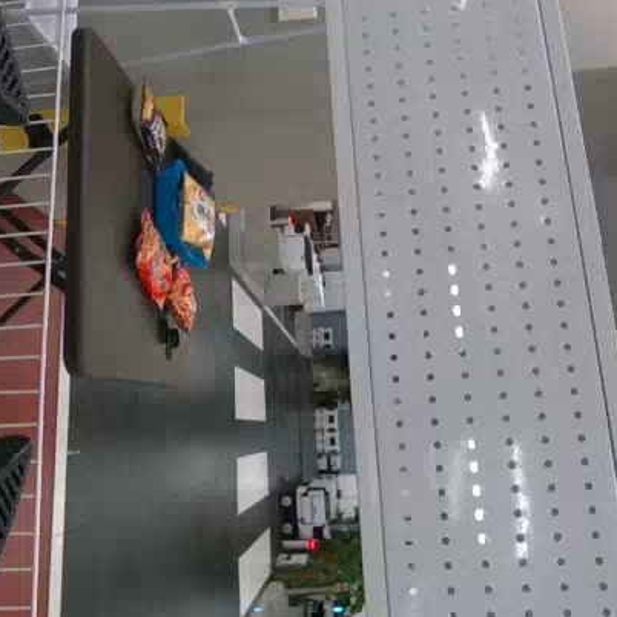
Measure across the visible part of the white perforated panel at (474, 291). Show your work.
Real size ~ 18.8 cm
Opposite edges: (347, 310), (606, 273)
Apparent size = sqrt((606 - 347)**2 + (310 - 273)**2) = 262 px
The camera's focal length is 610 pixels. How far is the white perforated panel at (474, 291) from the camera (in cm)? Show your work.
Distance from the camera = focal length * real size / apparent size = 610 * 18.8 / 262 = 43.8 cm
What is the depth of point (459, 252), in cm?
45.2
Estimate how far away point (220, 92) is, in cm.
183.7
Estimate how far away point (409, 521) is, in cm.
41.3
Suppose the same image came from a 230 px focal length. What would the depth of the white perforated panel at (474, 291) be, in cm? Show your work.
Distance from the camera = focal length * real size / apparent size = 230 * 18.8 / 262 = 16.5 cm
